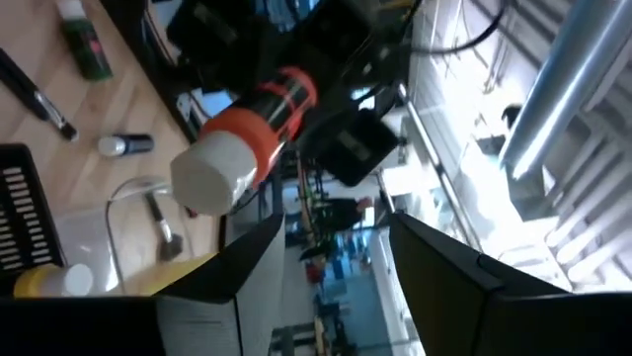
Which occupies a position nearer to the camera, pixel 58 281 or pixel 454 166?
pixel 58 281

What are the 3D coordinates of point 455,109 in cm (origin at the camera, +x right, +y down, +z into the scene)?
(169.8, -81.3, 389.3)

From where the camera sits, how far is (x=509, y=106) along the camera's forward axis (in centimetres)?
302.1

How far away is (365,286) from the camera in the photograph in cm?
389.5

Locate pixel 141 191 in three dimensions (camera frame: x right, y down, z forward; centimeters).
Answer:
(-28.7, 2.4, 53.0)

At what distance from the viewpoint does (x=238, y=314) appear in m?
0.060

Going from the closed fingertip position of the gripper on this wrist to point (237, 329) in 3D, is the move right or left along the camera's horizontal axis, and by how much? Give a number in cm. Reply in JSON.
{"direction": "left", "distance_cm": 2.5}

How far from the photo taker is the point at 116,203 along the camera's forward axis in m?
0.461

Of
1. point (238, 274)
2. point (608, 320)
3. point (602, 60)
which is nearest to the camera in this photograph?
point (608, 320)

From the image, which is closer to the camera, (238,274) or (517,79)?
(238,274)

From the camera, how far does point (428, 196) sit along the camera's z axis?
4368 millimetres

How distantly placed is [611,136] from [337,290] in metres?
2.950

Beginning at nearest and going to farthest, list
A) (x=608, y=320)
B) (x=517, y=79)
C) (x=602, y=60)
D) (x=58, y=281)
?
1. (x=608, y=320)
2. (x=58, y=281)
3. (x=602, y=60)
4. (x=517, y=79)

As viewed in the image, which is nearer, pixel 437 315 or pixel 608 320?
pixel 608 320

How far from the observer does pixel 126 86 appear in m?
0.536

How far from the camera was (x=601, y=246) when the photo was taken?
2600mm

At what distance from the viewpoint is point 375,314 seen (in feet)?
12.469

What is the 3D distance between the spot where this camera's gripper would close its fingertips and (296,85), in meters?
0.096

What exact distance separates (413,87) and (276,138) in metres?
4.882

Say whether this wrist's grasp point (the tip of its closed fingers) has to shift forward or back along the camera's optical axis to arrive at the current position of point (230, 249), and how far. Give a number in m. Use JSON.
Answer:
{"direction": "back", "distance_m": 0.031}

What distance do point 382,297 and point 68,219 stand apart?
3.922m

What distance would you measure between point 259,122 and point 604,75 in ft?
9.555

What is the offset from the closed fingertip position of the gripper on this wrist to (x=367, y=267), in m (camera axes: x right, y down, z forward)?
(0.632, 1.096, 3.850)

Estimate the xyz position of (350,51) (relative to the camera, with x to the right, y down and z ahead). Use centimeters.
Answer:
(2.6, -9.5, 24.6)

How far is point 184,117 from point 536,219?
10.654 feet

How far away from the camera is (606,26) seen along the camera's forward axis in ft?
5.660

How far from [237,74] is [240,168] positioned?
12.0cm
